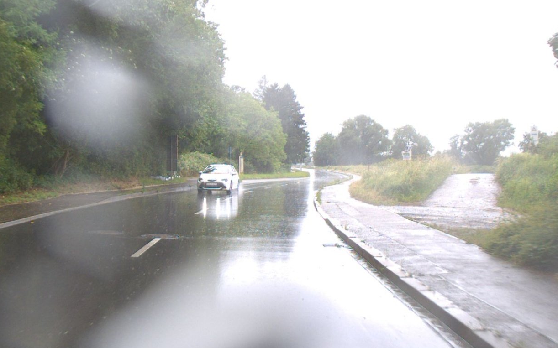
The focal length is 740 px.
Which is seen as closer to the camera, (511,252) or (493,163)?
(511,252)

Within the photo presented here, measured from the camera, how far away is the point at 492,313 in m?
7.21

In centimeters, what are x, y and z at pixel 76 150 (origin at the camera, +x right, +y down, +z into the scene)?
(-843, -92, 3037)

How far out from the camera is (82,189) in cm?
3093

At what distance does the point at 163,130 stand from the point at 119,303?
36.8 meters

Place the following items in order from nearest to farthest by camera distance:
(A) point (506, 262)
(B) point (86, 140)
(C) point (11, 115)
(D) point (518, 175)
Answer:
(A) point (506, 262)
(C) point (11, 115)
(D) point (518, 175)
(B) point (86, 140)

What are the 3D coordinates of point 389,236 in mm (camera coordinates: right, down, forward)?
(2084, 1131, 14130)

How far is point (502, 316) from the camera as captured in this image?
698 cm

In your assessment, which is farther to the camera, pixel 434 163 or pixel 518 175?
pixel 434 163

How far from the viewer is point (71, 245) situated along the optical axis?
99.2 feet

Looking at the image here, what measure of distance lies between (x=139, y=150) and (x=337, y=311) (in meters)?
33.9

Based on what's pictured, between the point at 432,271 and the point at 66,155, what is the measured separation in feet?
73.2

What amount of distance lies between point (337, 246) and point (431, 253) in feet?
8.95

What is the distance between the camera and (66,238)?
29547 mm

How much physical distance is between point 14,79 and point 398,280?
46.4 ft

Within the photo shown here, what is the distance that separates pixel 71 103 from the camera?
27.1 m

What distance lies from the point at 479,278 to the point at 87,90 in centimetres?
2058

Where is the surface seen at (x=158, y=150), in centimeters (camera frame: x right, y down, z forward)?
(-760, -138, 4605)

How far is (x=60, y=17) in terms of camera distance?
3053 cm

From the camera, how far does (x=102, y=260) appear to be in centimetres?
3445

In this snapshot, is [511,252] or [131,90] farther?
[131,90]

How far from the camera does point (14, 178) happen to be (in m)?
26.4

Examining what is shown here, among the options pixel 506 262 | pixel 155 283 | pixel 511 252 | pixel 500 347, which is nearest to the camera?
pixel 500 347
